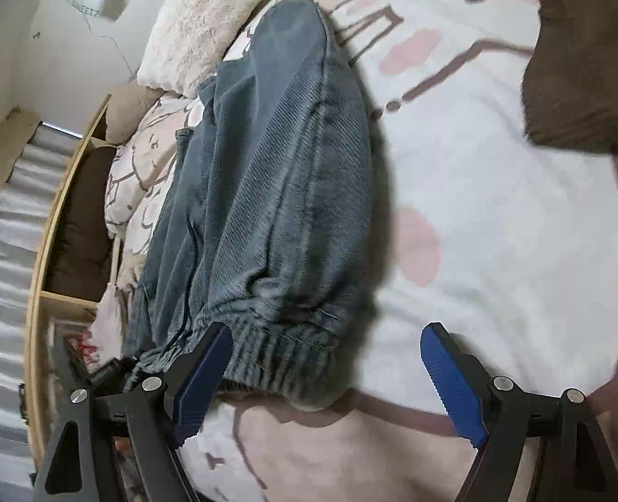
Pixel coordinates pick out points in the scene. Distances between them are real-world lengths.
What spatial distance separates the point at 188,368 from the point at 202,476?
0.31 m

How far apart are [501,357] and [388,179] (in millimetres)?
121

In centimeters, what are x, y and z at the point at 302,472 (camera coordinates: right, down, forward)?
(-0.8, 15.8, 15.6)

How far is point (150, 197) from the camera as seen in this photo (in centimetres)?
68.6

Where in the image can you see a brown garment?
[594, 87]

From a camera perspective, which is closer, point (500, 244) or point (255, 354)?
point (500, 244)

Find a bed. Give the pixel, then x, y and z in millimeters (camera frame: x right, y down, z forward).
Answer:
[531, 233], at (99, -8, 98)

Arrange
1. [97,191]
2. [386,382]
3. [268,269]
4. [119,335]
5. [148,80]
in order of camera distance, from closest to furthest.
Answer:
[386,382]
[268,269]
[119,335]
[148,80]
[97,191]

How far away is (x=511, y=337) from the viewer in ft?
0.31

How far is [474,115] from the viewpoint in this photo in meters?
0.13

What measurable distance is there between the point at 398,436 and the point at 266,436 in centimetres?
12.0

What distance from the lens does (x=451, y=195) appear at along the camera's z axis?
134 mm

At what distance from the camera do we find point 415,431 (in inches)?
4.41

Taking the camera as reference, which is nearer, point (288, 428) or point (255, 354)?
point (255, 354)

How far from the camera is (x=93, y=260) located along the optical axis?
29.18 inches

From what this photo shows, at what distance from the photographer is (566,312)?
0.08m

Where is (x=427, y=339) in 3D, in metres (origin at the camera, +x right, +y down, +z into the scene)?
(0.048, 0.037, 0.105)

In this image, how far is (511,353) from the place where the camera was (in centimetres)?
9.1

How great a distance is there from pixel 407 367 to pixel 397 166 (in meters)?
0.12
